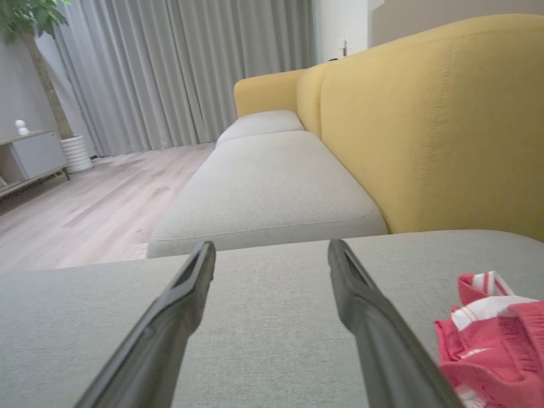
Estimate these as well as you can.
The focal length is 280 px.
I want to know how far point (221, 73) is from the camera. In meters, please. approx. 3.480 m
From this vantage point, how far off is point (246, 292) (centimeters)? approx. 34.4 cm
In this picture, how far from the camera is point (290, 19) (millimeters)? approx. 3297 mm
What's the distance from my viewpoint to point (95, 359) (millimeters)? approx. 270 mm
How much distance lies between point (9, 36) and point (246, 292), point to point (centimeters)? approx. 370.5 cm
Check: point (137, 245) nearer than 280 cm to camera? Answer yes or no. yes
